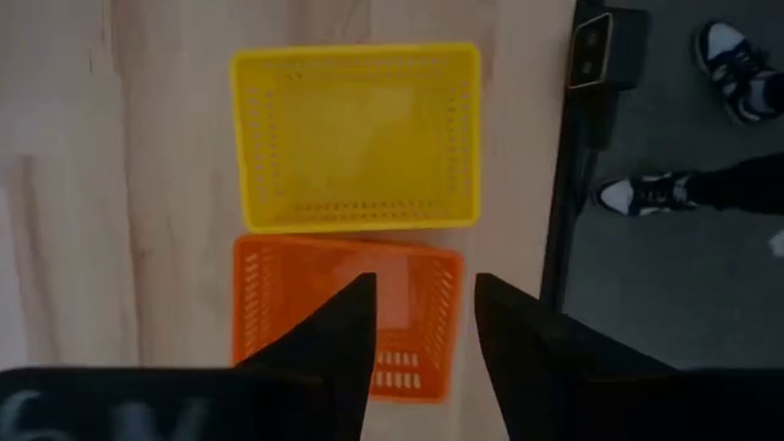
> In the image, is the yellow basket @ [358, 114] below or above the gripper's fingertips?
above
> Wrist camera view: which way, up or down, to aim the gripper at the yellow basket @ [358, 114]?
up
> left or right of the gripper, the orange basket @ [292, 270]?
left
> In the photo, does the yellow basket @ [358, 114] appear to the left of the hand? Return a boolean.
true
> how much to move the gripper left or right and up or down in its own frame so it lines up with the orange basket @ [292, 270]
left 3.6 inches; down 3.4 inches
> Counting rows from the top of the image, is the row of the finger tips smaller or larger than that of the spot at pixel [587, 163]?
larger
